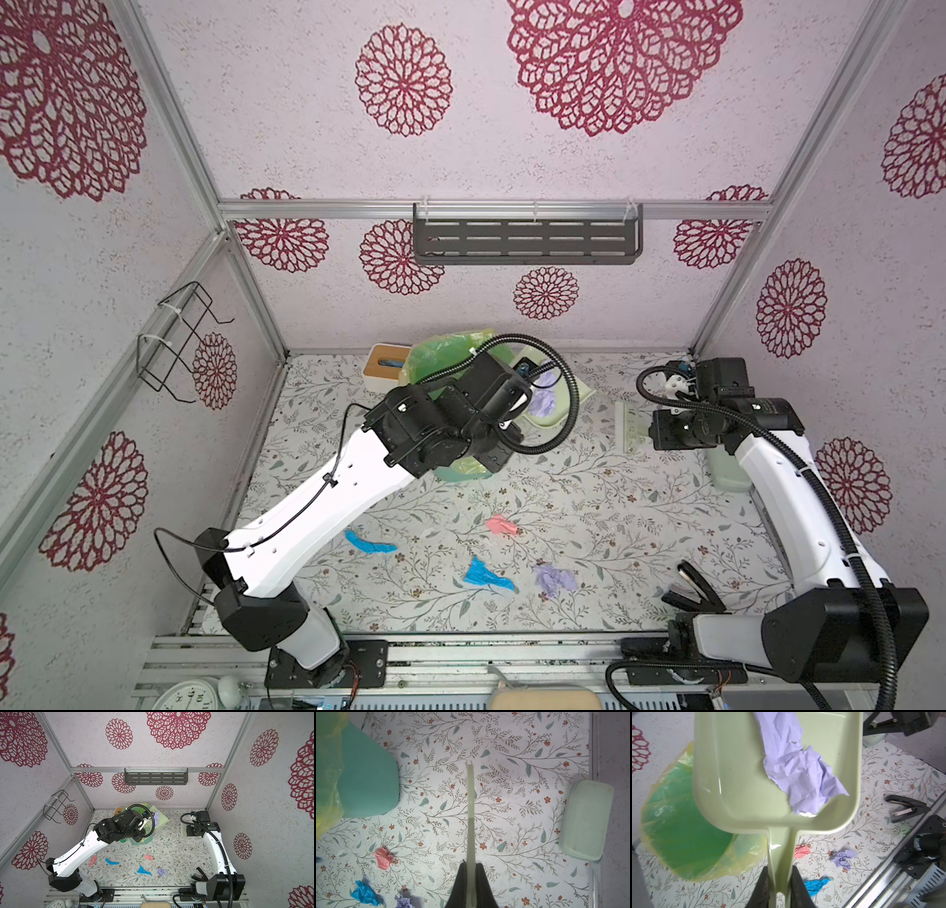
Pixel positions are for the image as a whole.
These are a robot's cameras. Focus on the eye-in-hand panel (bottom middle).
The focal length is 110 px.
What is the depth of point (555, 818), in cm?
28.6
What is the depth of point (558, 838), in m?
0.281
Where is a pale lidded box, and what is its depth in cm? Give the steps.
Location: (586, 820)
Opposite edges: (578, 859), (593, 780)
Size in pixels = √((593 - 578)² + (859 - 780)²) = 80 px
Physical size ≈ 16.8 cm
Distance from the camera = focal length × physical size / size in pixels = 110 × 16.8 / 80 = 23.1 cm
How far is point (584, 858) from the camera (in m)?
0.237
